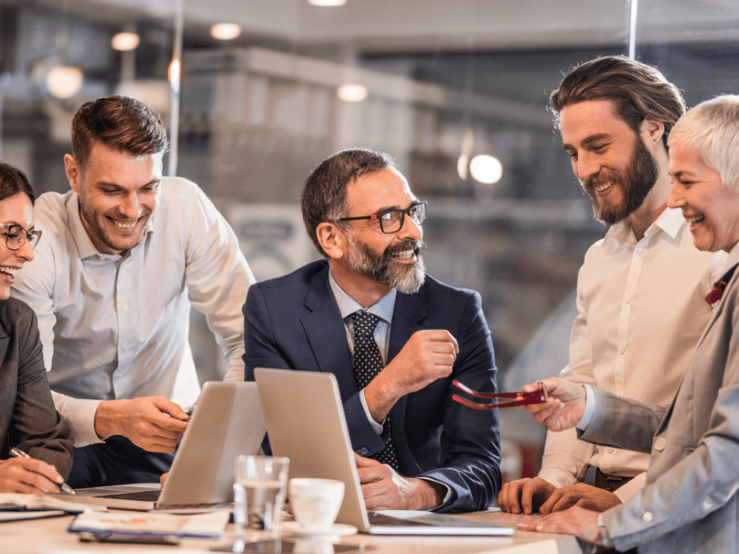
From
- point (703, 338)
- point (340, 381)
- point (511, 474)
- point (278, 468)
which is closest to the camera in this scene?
point (278, 468)

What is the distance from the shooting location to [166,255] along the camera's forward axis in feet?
8.88

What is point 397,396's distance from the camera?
6.41ft

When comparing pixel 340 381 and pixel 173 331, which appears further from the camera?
pixel 173 331

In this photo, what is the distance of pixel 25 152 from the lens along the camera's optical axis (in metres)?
5.52

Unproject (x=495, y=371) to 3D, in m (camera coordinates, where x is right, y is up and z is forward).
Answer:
(0.33, -0.25, 2.30)

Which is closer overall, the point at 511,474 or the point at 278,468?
the point at 278,468

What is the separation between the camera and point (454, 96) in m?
5.65

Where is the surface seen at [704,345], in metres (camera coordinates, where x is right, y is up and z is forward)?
(0.61, -0.12, 1.62)

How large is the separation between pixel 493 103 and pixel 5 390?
4.05m

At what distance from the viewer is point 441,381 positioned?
221cm

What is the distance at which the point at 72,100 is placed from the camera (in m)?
5.60

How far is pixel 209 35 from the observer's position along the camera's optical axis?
5781 mm

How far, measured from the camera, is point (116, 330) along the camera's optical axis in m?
2.64

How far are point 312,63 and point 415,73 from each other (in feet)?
2.36

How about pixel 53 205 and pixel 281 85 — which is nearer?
pixel 53 205

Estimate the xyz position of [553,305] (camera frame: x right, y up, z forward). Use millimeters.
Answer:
(1097, -169, 5282)

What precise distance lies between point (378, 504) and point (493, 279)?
377 centimetres

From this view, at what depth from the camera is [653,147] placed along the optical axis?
2278 mm

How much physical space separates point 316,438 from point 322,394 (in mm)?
125

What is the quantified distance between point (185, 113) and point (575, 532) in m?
4.72

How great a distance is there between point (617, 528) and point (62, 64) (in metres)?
5.01

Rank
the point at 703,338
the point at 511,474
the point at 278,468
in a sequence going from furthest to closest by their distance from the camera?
the point at 511,474
the point at 703,338
the point at 278,468
